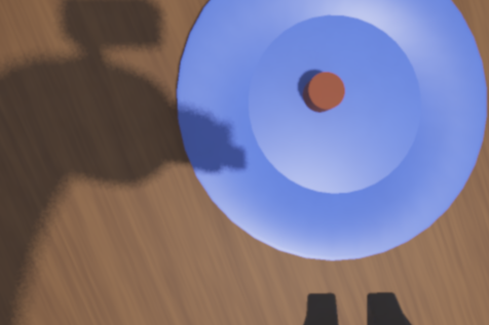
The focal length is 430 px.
the cylinder at (324,92) along-axis offset from the gripper tips:
0.212 m
end effector centering move for the cylinder at (324,92):
Left by 0.006 m, then up by 0.081 m
